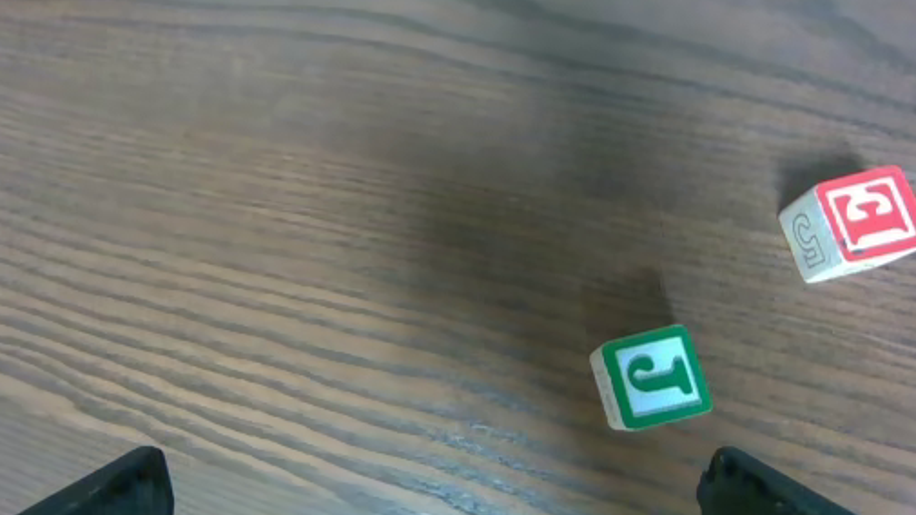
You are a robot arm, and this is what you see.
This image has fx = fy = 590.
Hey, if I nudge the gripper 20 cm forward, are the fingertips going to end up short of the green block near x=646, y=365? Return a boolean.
false

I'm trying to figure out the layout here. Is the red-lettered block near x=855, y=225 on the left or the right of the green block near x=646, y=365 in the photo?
right

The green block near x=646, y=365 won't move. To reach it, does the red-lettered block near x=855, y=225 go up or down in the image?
down

